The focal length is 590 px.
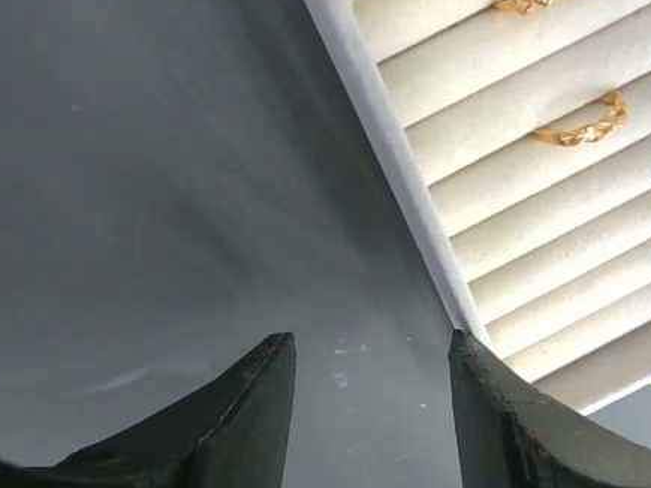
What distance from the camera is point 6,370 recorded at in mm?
155

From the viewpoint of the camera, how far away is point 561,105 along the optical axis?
5.22 inches

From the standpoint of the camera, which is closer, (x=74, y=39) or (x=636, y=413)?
(x=74, y=39)

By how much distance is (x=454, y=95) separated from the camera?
0.417 feet

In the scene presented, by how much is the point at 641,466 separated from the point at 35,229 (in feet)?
0.43

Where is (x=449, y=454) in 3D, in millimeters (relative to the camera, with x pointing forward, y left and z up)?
(202, -44, -75)

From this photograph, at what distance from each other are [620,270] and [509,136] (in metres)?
0.06

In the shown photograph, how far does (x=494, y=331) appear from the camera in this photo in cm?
16.1

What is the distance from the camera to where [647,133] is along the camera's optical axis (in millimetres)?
140

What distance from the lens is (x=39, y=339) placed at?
15.2 centimetres

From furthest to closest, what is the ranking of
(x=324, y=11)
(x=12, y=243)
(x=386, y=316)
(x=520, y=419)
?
(x=386, y=316)
(x=12, y=243)
(x=324, y=11)
(x=520, y=419)

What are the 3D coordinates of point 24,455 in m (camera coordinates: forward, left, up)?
(0.168, 0.085, -0.060)

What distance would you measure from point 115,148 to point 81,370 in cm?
6.3

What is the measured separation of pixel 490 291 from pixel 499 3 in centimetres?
7.1

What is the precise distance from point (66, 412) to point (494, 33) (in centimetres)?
14.7

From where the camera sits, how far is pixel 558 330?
0.543 feet

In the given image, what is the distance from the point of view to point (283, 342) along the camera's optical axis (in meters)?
0.14

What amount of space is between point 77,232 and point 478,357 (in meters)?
0.10

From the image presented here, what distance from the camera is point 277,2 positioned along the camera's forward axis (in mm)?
126

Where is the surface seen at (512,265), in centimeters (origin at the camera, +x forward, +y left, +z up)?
(15.1, -5.0, -0.6)

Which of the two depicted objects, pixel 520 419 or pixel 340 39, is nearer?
pixel 520 419

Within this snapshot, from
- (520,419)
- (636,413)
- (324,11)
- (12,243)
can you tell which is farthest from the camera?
(636,413)

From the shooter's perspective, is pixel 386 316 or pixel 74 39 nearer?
pixel 74 39
